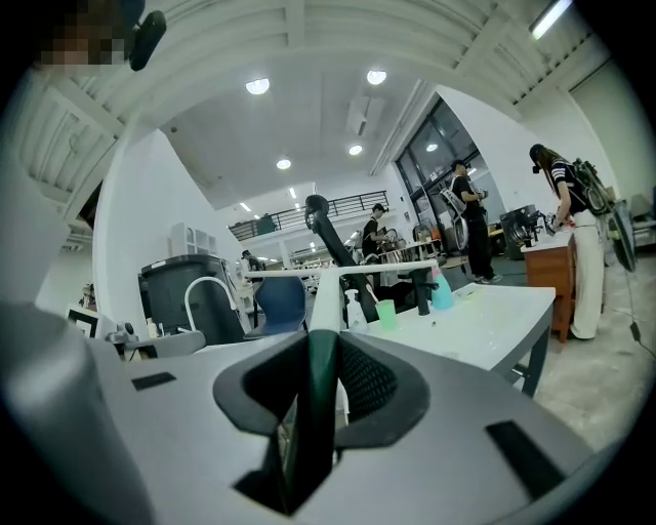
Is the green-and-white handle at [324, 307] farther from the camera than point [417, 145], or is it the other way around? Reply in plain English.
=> Point [417, 145] is the more distant one.
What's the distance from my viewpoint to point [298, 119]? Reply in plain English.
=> That's 11.1ft.
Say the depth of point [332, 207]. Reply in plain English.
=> Estimated at 19.1ft.
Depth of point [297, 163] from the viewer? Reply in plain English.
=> It's roughly 16.5ft from the lens.
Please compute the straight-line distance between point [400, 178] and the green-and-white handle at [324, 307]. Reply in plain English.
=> I get 21.5ft.
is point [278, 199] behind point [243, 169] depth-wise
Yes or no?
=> Yes.
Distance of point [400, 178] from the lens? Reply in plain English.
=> 17.0ft from the camera.
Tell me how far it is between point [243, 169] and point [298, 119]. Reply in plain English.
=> Best guess: 8.4ft.
